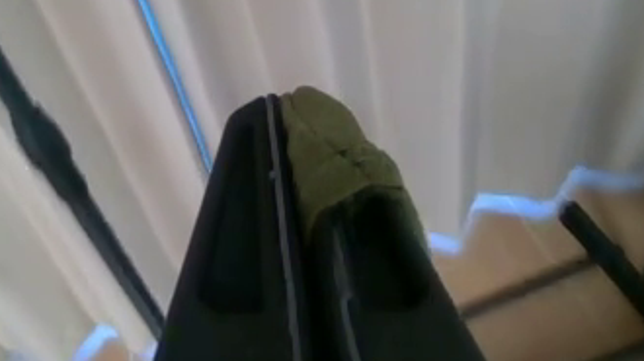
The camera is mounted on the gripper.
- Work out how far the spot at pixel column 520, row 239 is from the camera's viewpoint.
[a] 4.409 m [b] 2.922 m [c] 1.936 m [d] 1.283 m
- [d]
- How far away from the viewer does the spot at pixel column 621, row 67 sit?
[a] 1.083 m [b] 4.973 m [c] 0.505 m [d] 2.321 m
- [a]
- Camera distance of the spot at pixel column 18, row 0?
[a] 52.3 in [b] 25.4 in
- [b]
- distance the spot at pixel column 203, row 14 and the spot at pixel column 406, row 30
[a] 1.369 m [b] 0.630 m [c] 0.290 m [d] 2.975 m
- [c]
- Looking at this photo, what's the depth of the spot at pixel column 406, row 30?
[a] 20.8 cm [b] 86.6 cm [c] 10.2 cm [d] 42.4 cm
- [b]
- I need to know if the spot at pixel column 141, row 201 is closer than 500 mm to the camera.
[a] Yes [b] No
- [b]
